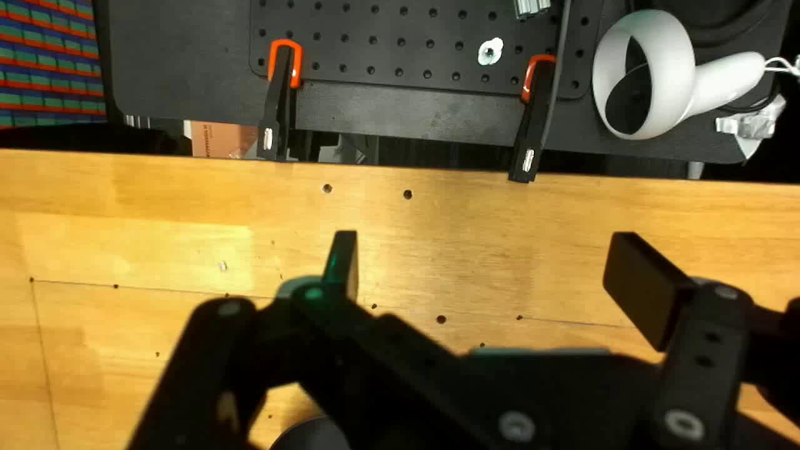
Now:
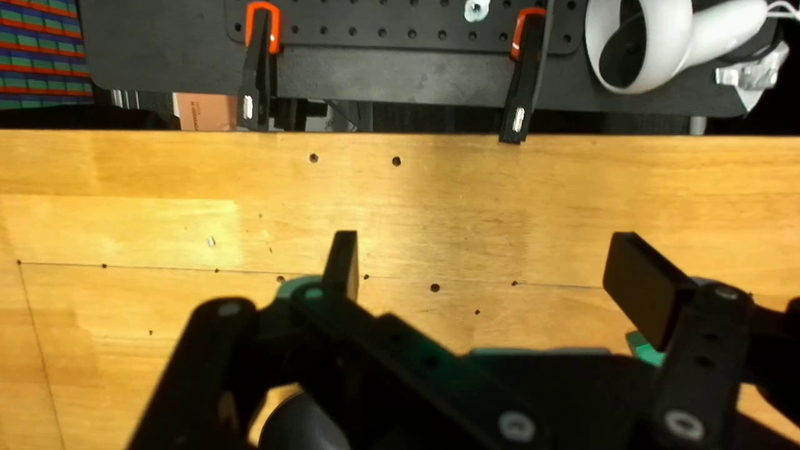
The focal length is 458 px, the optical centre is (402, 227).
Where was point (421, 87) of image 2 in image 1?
[434, 124]
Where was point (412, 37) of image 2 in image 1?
[427, 77]
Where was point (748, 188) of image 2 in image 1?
[747, 232]
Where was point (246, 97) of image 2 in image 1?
[267, 129]
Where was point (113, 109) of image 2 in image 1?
[125, 129]
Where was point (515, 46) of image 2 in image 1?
[526, 89]
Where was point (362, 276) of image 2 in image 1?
[370, 303]
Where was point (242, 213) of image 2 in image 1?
[255, 239]
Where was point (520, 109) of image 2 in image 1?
[530, 149]
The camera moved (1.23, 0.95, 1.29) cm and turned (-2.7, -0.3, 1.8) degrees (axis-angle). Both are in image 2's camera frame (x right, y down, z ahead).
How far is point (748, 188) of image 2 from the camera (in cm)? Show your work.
Same point in image 1: (747, 232)
Lens distortion: small
Corrected for the turn = (747, 232) rotated by (2.7, 0.3, -1.8) degrees = (751, 199)
Disparity in y = 199 - 188 = 11 px
Pixels from centre = 199 - 227 = -28 px
Depth = (focal length × move down - pixels from centre × move ahead) / disparity = (458 × 0.95 - (-28) × 1.29) / 11 = (435.1 - (-36.12)) / 11 = 471.22 / 11 = 42.8 cm
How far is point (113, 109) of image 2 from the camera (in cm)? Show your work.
Same point in image 1: (125, 129)
Lens distortion: small
Corrected for the turn = (125, 129) rotated by (2.7, 0.3, -1.8) degrees = (122, 115)
Disparity in x = 122 - 113 = 9 px, too small to triangulate
Depth ≈ 107.2 cm
